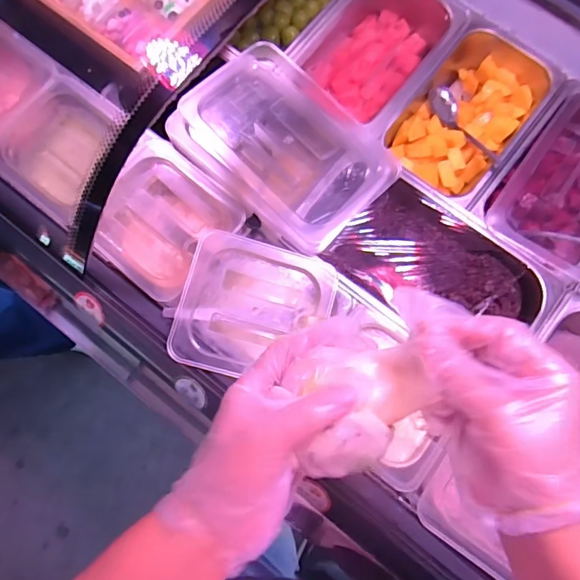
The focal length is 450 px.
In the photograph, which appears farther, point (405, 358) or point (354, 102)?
point (354, 102)

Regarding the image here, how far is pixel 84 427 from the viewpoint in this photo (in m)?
1.35

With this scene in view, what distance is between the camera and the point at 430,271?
0.61 meters

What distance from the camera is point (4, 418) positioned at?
1.35 meters

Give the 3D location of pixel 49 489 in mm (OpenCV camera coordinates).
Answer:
(-703, 583, 1321)

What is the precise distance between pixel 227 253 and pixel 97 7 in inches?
15.25

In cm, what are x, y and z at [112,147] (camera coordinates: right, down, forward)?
(-18.3, -14.7, 46.8)

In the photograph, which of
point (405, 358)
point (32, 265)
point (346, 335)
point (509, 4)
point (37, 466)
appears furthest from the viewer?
point (37, 466)

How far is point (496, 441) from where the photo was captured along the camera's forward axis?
0.799 feet

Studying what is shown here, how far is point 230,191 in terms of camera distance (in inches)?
22.71

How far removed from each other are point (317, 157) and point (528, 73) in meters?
0.34

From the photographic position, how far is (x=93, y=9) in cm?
61.1

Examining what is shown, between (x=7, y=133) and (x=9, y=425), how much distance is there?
107.6 centimetres

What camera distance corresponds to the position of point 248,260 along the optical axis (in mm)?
560

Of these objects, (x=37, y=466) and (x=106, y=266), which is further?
(x=37, y=466)

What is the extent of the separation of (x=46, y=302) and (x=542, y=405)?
57.8cm

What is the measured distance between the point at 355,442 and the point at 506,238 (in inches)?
15.99

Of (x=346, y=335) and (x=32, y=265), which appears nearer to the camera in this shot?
(x=346, y=335)

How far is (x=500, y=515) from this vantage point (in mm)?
248

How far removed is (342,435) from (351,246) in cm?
37.4

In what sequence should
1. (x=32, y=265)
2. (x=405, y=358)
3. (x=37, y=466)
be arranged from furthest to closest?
1. (x=37, y=466)
2. (x=32, y=265)
3. (x=405, y=358)

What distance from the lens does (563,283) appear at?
569mm

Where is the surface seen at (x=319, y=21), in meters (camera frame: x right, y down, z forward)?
(0.042, -0.376, 0.632)
